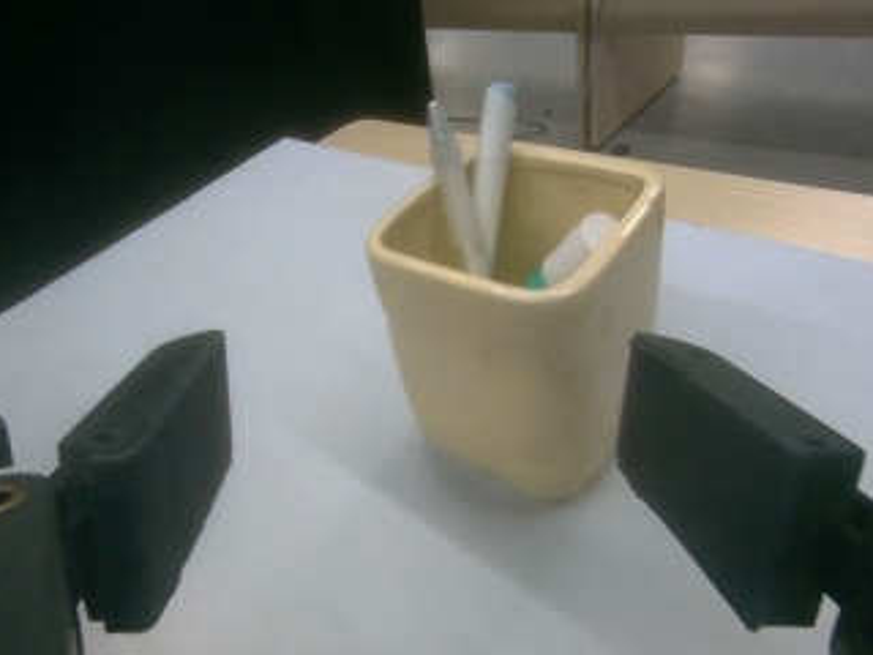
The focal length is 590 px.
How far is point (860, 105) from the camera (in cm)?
158.2
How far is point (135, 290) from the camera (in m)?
0.44
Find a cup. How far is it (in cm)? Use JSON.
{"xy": [508, 350], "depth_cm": 18.4}
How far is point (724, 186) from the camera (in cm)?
40.7
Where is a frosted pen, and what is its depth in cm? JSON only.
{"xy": [446, 148], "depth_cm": 21.9}
